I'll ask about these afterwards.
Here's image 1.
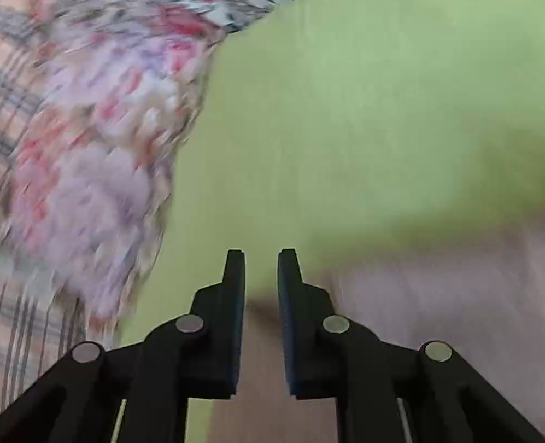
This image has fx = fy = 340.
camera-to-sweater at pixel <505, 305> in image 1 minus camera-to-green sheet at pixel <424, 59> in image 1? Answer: roughly -3.9 cm
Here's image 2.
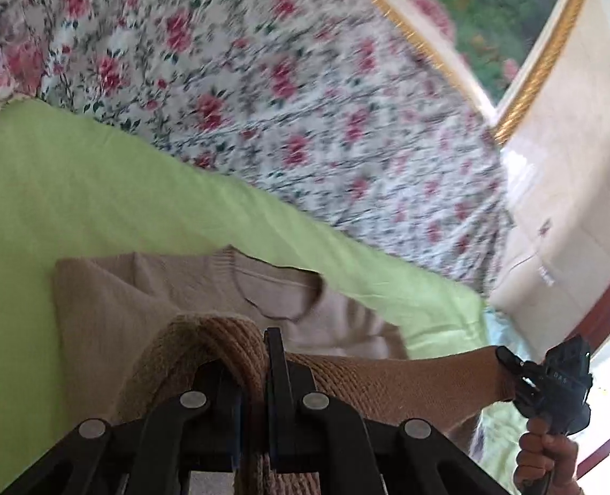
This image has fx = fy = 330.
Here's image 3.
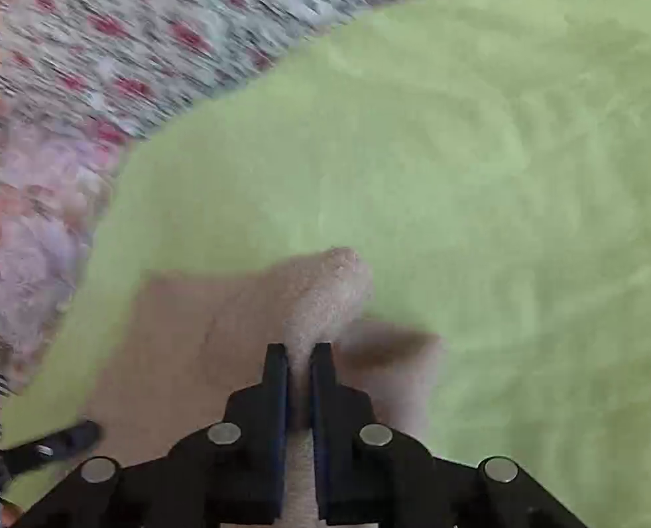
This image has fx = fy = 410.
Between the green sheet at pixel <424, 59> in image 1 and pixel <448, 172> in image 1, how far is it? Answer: roughly 5.2 cm
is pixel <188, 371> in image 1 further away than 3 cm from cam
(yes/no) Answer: yes
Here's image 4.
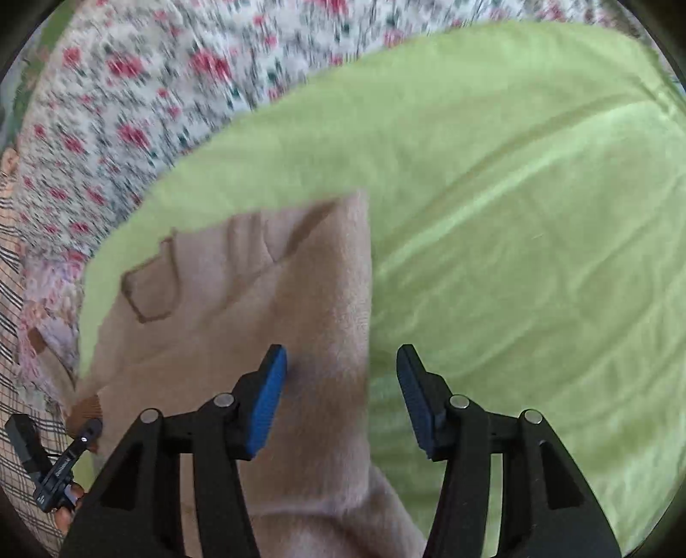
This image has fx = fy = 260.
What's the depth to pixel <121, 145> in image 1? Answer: roughly 34.2 cm
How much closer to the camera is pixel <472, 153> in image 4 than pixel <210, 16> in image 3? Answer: 19.4 cm
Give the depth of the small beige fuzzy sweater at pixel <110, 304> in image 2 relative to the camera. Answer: roughly 24.0 cm
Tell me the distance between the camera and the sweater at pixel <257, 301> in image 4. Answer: roughly 15.8 cm
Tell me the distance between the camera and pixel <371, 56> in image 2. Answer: roughly 44.0 cm
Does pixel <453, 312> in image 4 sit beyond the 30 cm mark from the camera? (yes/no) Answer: no
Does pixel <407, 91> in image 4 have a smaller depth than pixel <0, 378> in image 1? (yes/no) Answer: yes
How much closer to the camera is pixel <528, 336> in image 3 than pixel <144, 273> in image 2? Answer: 11.4 cm
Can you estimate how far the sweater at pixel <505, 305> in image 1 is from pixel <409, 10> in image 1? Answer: roughly 13.3 cm
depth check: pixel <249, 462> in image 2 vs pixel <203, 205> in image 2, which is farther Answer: pixel <203, 205> in image 2
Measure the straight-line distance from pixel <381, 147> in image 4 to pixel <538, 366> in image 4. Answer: roughly 15.8 cm
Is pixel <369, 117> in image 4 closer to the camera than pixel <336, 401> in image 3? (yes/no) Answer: no
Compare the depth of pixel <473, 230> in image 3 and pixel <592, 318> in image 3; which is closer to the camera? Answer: pixel <592, 318> in image 3
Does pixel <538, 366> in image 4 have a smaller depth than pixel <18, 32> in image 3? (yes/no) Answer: yes
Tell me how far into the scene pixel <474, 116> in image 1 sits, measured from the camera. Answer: roughly 10.4 cm
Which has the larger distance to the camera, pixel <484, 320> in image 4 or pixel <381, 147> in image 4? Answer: pixel <381, 147> in image 4
